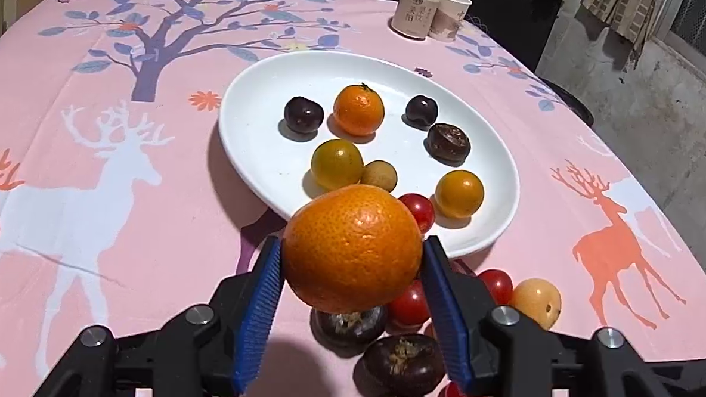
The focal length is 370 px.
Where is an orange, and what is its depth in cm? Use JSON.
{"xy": [351, 251], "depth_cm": 10.0}
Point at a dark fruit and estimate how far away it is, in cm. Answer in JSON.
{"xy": [408, 366], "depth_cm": 15.8}
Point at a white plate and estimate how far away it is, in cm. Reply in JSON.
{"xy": [272, 159], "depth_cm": 27.5}
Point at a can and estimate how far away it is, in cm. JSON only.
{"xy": [417, 3], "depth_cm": 55.5}
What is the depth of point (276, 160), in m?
0.276
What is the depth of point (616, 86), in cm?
133.2
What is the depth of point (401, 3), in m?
0.574
